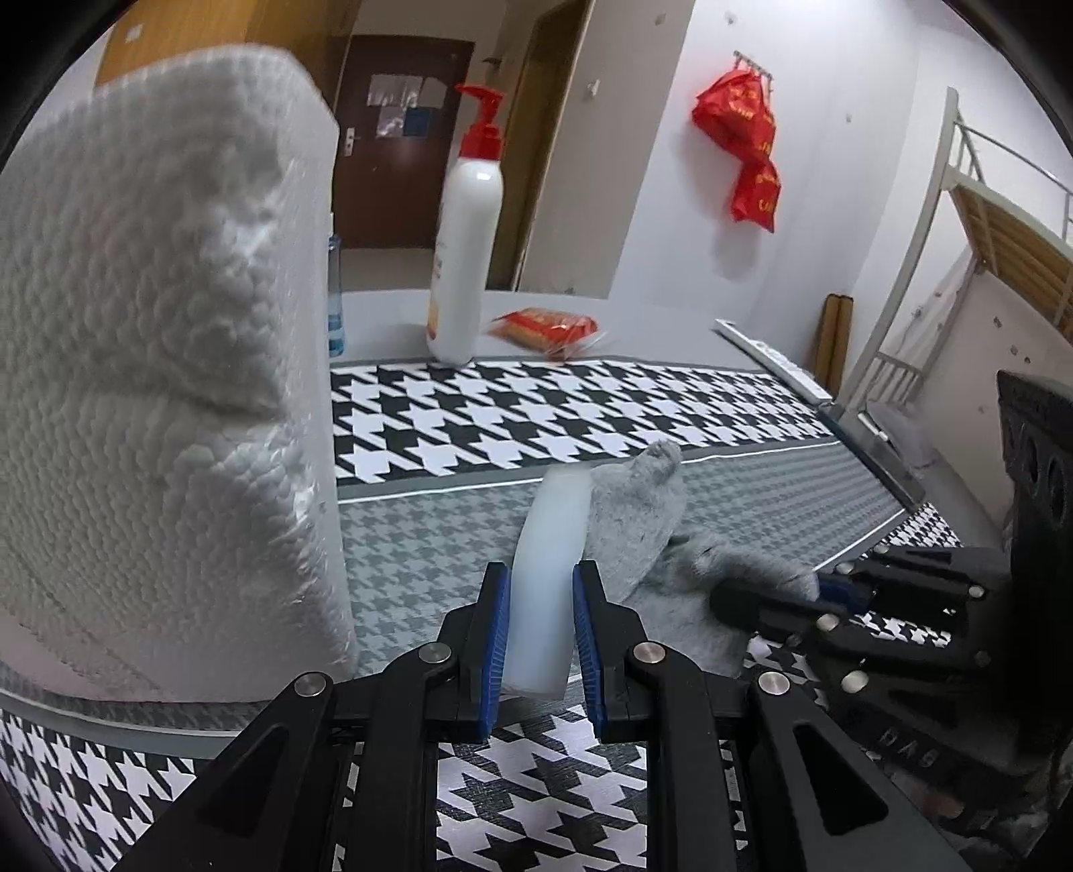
Cutting away the image from the top down, is the red snack packet @ (547, 329) gone before the grey sock @ (638, 516)?
[A] yes
[B] no
A
If the image were wrongly displayed as its mirror image, which way would one look from the white pump bottle @ (465, 255) to find the grey sock @ (638, 516), left or right?
[A] left
[B] right
A
Once the image is turned upside down by a half-turn rotation, is the white pump bottle @ (465, 255) on the left or right of the grey sock @ (638, 516)?
[A] right
[B] left
A
